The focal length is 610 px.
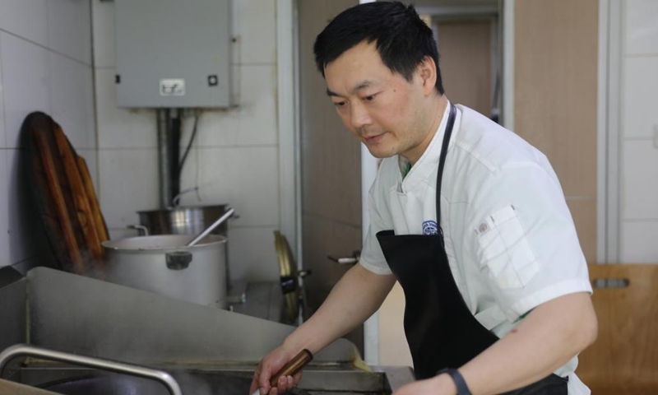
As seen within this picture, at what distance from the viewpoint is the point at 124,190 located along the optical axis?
2.61 m

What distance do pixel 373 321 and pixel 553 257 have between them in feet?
3.70

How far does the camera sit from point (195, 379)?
126cm

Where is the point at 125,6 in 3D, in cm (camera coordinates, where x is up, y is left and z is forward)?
(74, 80, 238)

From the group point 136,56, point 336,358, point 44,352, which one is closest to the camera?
point 44,352

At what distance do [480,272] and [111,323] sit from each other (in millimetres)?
897

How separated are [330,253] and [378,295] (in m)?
1.05

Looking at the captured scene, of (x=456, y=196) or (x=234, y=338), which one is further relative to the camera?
(x=234, y=338)

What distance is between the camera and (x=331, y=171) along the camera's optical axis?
7.42 feet

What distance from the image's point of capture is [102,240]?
6.48 ft

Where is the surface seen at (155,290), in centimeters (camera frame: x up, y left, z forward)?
(-24, 45, 157)

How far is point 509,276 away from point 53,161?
4.77ft

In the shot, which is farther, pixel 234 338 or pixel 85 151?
pixel 85 151

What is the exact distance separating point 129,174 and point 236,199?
46 centimetres

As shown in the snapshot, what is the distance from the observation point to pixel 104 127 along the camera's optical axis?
2570mm

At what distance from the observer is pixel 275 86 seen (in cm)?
262

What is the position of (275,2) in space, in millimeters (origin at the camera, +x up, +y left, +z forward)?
(831, 226, 2594)

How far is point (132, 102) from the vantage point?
2418 mm

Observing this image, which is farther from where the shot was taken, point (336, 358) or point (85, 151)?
point (85, 151)

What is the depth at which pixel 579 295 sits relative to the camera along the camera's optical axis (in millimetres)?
821

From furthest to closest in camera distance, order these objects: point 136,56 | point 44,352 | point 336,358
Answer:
point 136,56 > point 336,358 > point 44,352

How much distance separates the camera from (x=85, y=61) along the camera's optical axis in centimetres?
247

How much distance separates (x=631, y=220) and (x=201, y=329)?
6.51 feet
